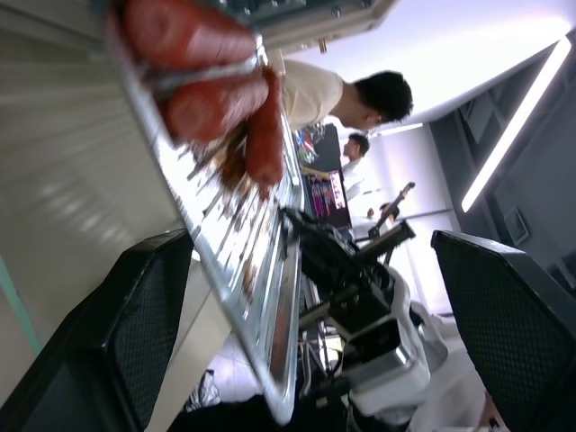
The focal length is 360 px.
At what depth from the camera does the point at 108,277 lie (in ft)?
0.225

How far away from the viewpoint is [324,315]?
0.267 meters

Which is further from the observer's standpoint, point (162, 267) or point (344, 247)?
point (344, 247)

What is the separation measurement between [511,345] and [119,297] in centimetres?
7.5

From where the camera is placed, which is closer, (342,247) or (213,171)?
(213,171)

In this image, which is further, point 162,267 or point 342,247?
point 342,247

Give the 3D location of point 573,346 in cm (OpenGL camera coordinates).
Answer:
(4.7, -2.1, -5.7)

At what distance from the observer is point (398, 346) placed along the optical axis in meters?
0.197

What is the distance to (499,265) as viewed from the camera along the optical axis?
73mm

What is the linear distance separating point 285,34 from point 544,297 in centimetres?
31.1

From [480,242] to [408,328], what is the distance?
0.149 meters

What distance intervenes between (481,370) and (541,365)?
0.019 meters

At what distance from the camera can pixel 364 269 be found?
25.7cm

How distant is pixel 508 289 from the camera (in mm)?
69

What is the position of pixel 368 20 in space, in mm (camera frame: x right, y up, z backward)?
(70, 170, -303)

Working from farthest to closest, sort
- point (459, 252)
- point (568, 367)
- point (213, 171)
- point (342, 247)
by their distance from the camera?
point (342, 247)
point (213, 171)
point (459, 252)
point (568, 367)

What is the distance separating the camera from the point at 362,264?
258 mm

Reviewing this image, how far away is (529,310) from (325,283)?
0.209 meters

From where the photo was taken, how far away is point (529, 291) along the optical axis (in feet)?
0.212

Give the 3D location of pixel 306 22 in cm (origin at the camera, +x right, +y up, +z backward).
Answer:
(1.7, 17.0, -30.6)

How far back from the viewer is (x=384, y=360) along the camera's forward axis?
196 millimetres

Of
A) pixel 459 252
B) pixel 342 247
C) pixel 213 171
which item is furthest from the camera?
pixel 342 247
